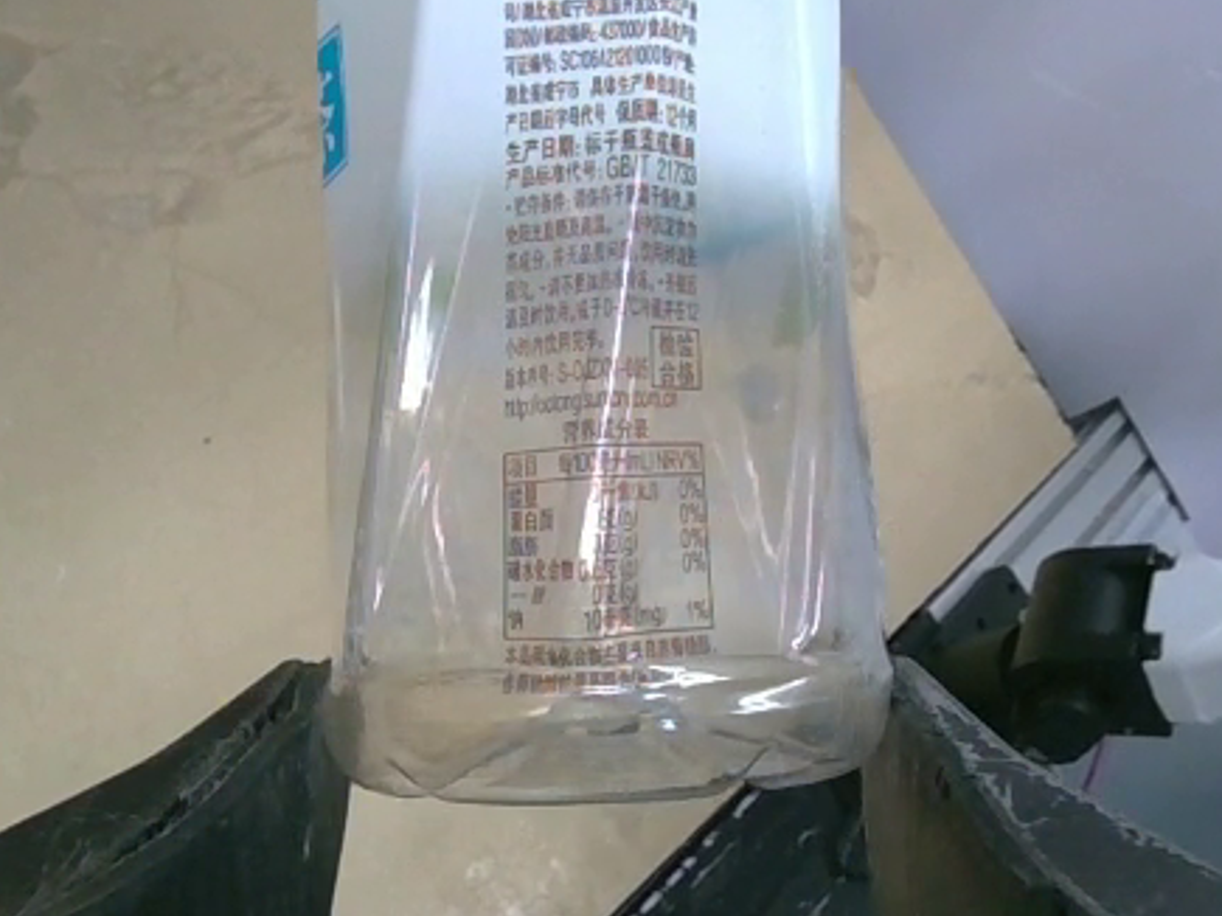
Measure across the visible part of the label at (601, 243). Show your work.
True size ≈ 1.8 cm
Edge pixels: (504, 244), (697, 243)
Apparent size = √((697 - 504)² + (244 - 243)²) = 193 px
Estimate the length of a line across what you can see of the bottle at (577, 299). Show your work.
True size ≈ 5.2 cm
Edge pixels: (332, 301), (843, 297)
Apparent size = √((843 - 332)² + (301 - 297)²) = 511 px
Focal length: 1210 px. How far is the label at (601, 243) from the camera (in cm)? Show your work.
Distance = focal length × true size / apparent size = 1210 × 1.8 / 193 = 11.3 cm
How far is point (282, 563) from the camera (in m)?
0.484
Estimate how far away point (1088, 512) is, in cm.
79.5
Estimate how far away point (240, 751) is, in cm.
10.7
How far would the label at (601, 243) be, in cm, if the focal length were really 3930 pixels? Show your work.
Distance = focal length × true size / apparent size = 3930 × 1.8 / 193 = 36.7 cm
